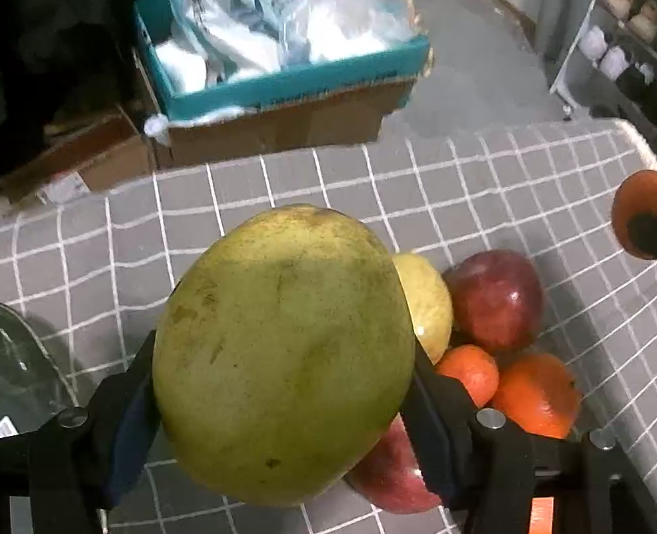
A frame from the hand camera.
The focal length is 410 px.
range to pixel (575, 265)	13.1 in
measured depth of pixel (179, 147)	17.0 in
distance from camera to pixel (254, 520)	7.6 in
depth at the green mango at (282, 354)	3.2 in
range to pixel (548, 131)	14.7 in
